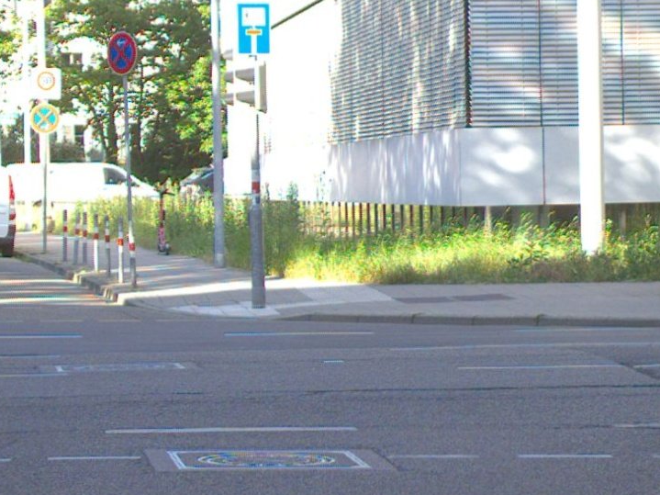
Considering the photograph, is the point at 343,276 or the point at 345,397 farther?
the point at 343,276

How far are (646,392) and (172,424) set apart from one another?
382 centimetres

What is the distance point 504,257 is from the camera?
41.1 metres

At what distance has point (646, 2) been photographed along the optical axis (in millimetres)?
47255

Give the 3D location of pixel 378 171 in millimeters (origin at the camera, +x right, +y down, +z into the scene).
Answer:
(947, -1457, 60866)

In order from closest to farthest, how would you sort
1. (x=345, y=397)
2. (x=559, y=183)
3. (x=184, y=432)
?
(x=184, y=432) < (x=345, y=397) < (x=559, y=183)

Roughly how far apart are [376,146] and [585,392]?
40.5 meters

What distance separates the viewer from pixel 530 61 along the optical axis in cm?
4708

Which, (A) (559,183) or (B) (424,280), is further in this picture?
(A) (559,183)

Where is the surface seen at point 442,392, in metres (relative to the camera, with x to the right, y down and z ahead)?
(0.78, 0.99, 21.66)

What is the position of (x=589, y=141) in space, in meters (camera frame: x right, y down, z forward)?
(3.89, -1.57, 47.02)

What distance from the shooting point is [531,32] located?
154ft

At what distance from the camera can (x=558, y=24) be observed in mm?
47088

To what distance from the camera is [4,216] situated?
62902mm

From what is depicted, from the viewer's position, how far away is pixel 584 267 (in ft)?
132

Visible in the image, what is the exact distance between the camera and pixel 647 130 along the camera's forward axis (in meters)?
47.2

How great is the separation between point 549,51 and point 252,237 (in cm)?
613

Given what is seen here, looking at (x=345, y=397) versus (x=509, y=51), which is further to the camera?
(x=509, y=51)

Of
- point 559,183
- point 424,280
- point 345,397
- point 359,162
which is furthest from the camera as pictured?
point 359,162

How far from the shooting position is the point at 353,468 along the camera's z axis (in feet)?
53.4

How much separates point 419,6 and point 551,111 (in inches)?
354

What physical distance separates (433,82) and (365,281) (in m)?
13.2

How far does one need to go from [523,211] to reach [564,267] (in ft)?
4.39
